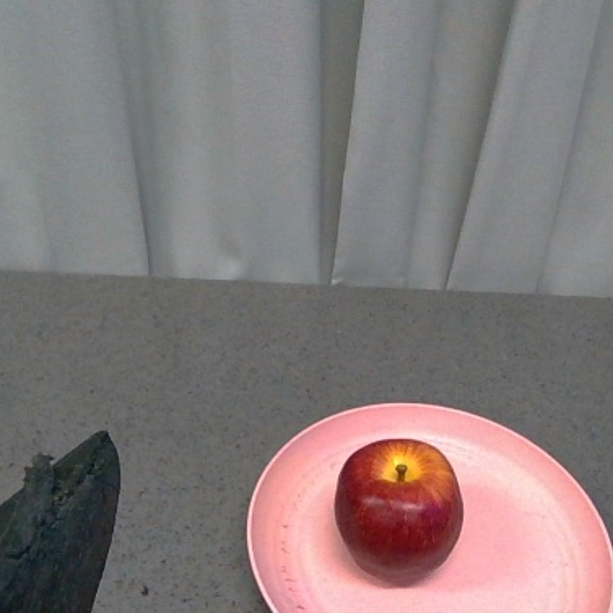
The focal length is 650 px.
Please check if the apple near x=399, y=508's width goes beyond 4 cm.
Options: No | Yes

Yes

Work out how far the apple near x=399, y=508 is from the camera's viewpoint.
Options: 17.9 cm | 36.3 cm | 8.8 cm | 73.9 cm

36.3 cm

